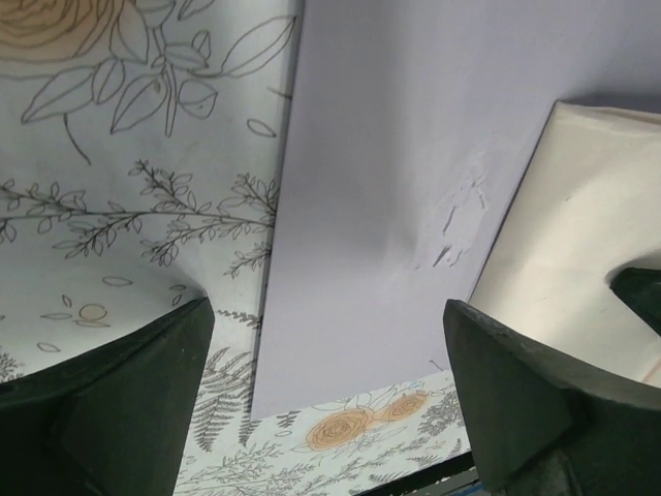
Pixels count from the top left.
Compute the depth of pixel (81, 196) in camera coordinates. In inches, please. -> 4.4 inches or so.
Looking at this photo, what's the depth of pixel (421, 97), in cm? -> Around 12.9 centimeters.
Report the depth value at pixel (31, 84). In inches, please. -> 3.6 inches.
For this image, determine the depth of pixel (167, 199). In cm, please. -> Estimated at 12.0 centimeters.
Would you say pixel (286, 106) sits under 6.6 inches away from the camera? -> yes
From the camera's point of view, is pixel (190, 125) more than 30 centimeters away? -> no
